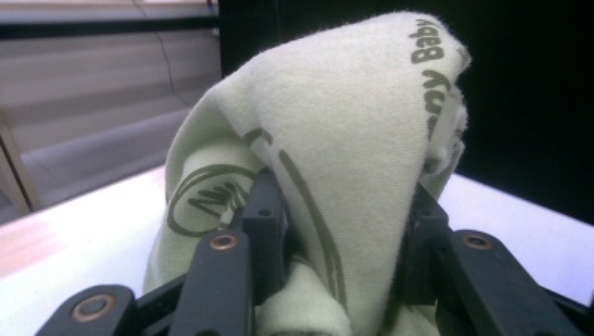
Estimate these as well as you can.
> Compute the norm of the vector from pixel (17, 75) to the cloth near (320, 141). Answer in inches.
54.4
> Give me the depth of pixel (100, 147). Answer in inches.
54.3
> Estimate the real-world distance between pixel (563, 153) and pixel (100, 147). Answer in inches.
63.5
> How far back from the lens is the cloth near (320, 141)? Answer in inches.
3.0
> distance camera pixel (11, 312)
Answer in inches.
9.2
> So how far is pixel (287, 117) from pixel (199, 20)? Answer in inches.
45.0
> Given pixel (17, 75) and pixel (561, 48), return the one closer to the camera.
pixel (561, 48)
